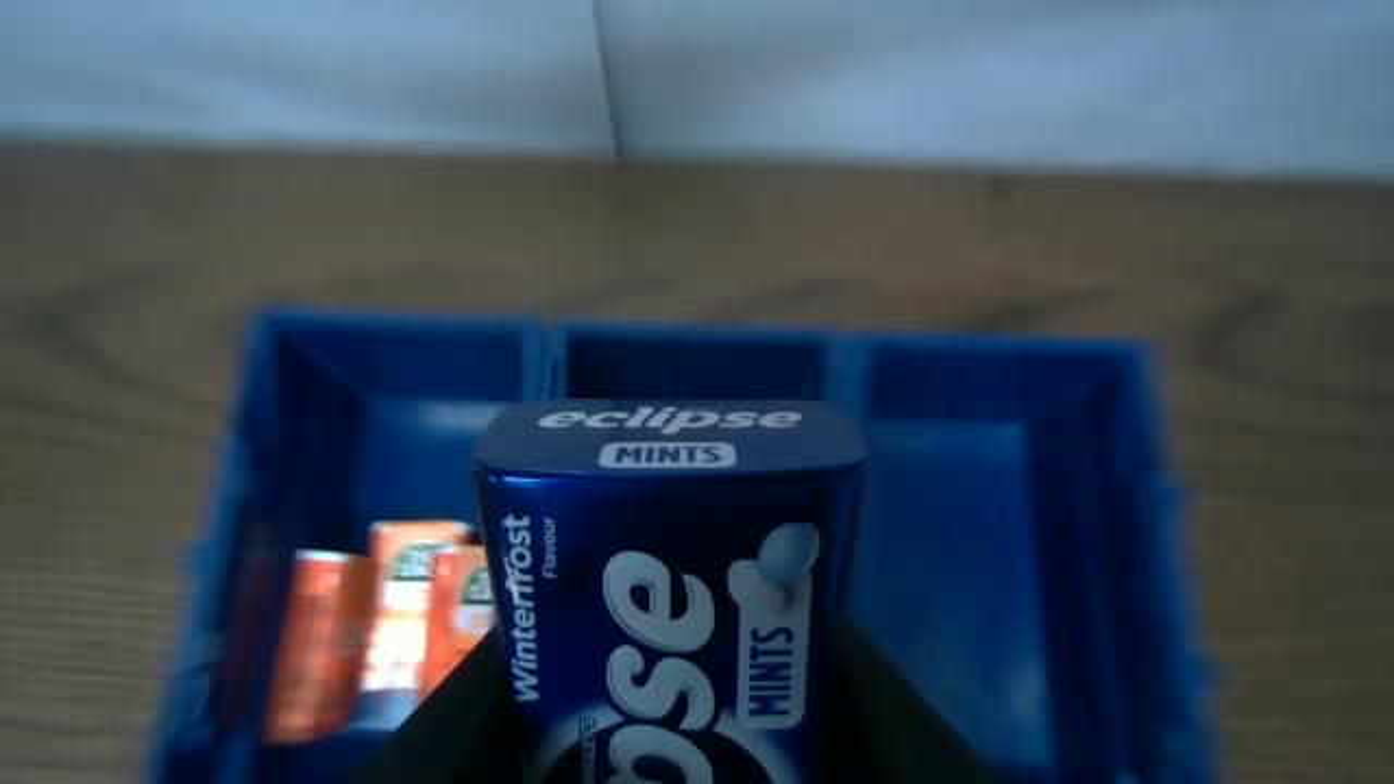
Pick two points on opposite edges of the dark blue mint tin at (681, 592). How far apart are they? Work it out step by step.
Actual size ≈ 3.2 cm
Endpoints: (495, 592), (846, 592)
Size in pixels = 846 - 495 = 351 px
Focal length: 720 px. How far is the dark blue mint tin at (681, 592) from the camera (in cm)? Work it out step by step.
Depth = focal length × actual size / size in pixels = 720 × 3.2 / 351 = 6.6 cm
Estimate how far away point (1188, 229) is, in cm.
34.8
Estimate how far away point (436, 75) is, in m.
0.285
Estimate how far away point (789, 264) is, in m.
0.344
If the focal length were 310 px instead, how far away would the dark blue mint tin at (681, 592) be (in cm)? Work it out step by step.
Depth = focal length × actual size / size in pixels = 310 × 3.2 / 351 = 2.8 cm
